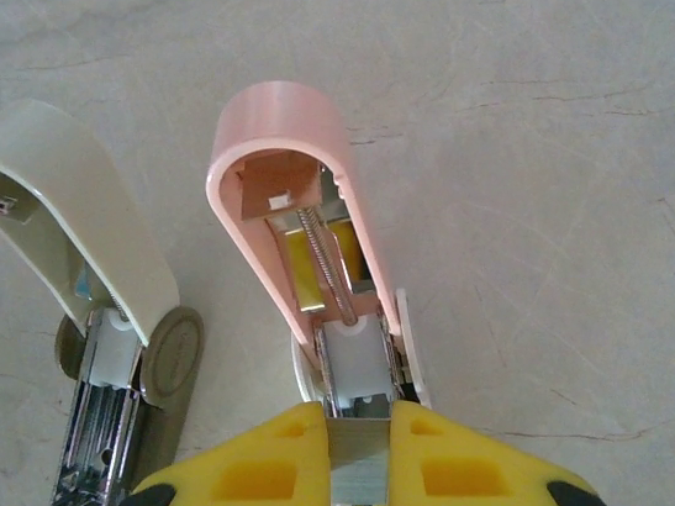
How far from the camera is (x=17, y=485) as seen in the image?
0.471 feet

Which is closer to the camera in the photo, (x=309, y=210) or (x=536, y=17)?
(x=309, y=210)

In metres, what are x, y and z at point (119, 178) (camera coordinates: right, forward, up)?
(-0.042, 0.094, 0.014)

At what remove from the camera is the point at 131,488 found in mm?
126

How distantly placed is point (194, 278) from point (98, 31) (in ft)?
0.31

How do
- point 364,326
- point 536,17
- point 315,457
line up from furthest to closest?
point 536,17 → point 364,326 → point 315,457

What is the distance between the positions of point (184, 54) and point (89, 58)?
35 millimetres

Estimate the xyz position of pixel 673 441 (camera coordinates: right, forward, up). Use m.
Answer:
(0.080, 0.113, -0.045)

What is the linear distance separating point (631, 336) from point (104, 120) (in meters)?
0.17

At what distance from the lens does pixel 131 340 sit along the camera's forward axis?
11.9 cm

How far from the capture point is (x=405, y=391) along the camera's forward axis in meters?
0.11

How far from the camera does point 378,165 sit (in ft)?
0.45

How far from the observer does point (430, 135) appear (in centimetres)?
13.6

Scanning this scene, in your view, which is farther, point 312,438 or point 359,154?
point 359,154

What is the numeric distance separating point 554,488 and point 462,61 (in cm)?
11.5

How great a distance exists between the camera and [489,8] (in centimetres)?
13.8

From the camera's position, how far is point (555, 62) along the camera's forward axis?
132 millimetres

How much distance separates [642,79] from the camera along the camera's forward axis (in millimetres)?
127

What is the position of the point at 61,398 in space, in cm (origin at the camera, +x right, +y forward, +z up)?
(-8.2, 14.5, -4.3)

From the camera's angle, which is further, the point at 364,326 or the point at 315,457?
the point at 364,326

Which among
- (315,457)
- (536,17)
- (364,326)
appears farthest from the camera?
(536,17)

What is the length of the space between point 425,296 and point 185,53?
10.8 centimetres
